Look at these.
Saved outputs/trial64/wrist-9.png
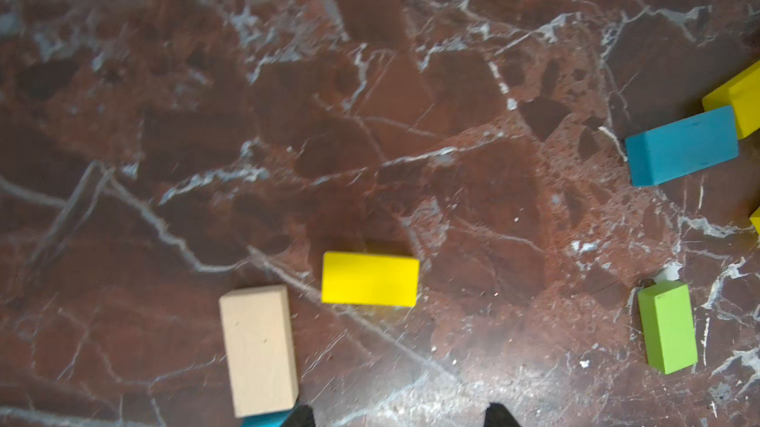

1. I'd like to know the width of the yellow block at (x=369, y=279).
The yellow block at (x=369, y=279): about 25 mm.
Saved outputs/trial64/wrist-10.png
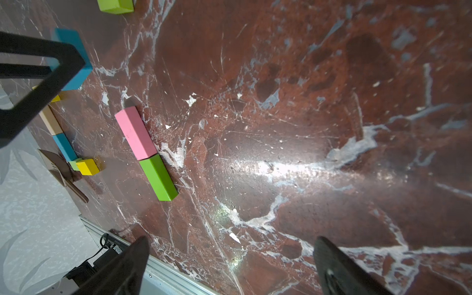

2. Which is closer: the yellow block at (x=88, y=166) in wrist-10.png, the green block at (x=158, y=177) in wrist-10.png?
Should be the green block.
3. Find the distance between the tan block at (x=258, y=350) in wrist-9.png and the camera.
The tan block at (x=258, y=350) in wrist-9.png sits about 151 mm away.
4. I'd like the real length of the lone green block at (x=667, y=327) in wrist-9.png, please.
I make the lone green block at (x=667, y=327) in wrist-9.png about 54 mm.
